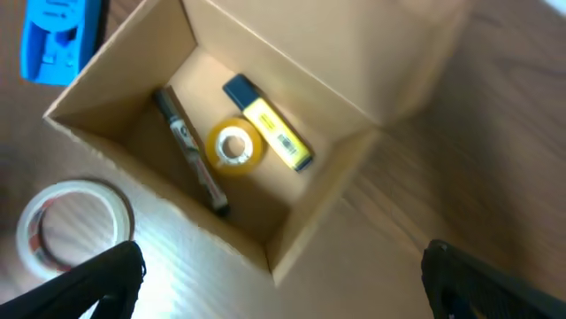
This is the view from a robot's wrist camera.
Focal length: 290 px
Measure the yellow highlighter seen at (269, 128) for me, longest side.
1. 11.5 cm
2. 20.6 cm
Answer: 1.
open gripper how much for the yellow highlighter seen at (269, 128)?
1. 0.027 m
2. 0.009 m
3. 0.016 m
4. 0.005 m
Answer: 1.
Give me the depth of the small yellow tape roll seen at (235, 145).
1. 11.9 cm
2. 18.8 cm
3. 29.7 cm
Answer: 3.
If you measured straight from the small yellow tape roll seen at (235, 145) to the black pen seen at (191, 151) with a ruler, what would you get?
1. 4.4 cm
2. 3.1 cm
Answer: 1.
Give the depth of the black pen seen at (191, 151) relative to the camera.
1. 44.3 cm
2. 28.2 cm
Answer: 2.
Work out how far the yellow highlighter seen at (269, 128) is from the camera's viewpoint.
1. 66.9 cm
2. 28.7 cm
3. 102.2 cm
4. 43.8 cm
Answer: 2.
